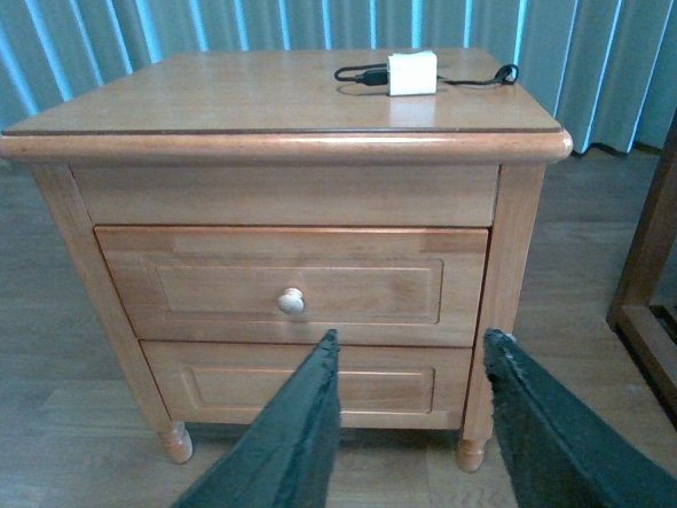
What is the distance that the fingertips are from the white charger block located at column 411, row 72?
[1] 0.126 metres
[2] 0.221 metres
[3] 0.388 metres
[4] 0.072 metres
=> [3] 0.388 metres
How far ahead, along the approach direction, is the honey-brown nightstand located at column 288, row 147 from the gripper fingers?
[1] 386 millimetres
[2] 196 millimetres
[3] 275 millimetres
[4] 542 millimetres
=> [3] 275 millimetres
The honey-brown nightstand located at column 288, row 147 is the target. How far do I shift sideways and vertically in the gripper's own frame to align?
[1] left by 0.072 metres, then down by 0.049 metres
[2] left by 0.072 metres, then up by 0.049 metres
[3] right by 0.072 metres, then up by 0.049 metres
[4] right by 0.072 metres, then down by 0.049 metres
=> [1] left by 0.072 metres, then down by 0.049 metres
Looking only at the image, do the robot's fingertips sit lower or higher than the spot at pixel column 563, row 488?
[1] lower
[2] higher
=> [2] higher
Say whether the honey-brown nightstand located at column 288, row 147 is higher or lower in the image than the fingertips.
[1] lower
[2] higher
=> [2] higher
